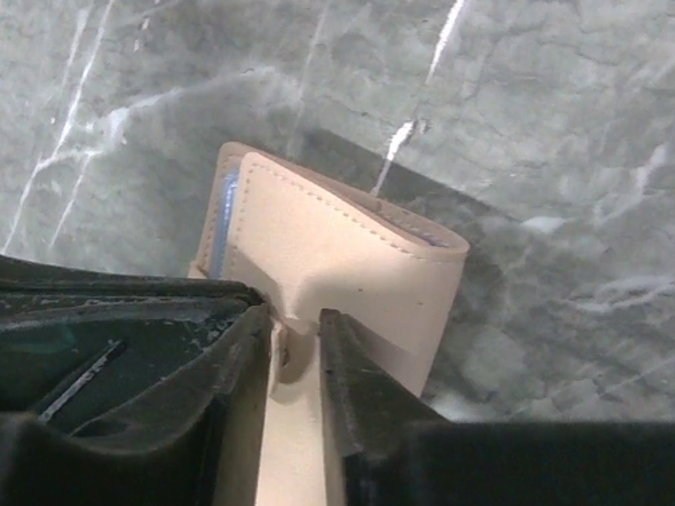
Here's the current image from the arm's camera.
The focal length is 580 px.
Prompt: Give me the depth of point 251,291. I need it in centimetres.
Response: 16.1 centimetres

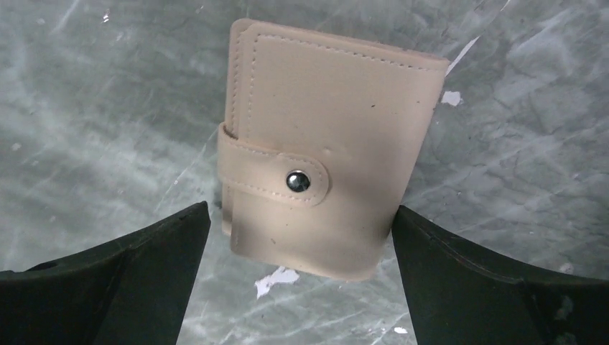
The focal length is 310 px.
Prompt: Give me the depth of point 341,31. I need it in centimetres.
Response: 11.9 centimetres

